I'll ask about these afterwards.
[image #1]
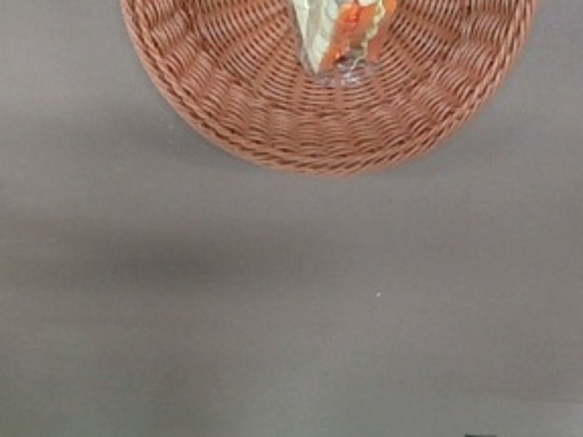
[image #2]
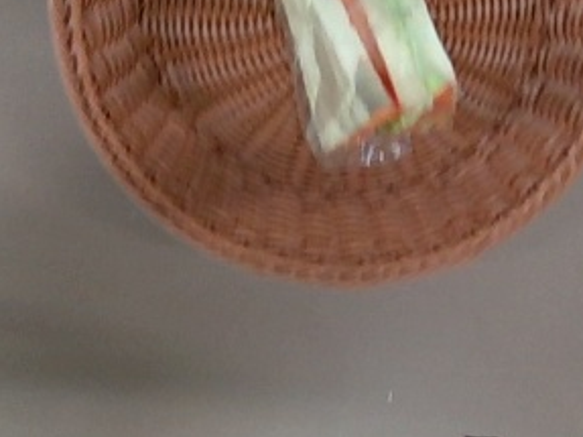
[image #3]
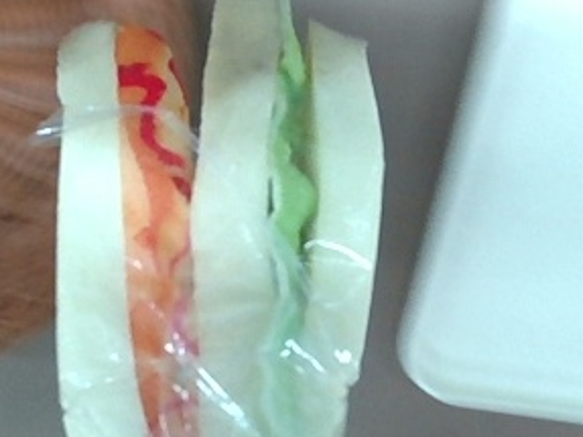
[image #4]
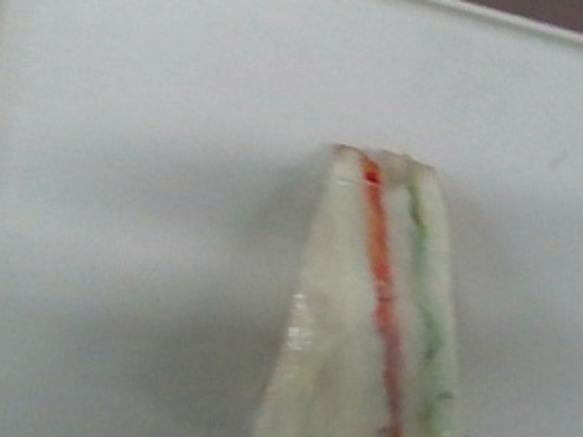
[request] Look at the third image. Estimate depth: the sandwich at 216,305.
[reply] 12.1 cm
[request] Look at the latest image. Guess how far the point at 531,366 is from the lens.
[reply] 38.1 cm
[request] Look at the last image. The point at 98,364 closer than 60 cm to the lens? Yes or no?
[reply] Yes
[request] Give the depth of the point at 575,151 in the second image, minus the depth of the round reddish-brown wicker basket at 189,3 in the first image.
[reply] -17.9 cm
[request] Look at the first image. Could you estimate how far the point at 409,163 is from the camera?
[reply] 63.8 cm
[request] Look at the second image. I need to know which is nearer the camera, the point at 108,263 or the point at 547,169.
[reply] The point at 547,169
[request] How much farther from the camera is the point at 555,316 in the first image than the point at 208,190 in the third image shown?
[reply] 55.7 cm
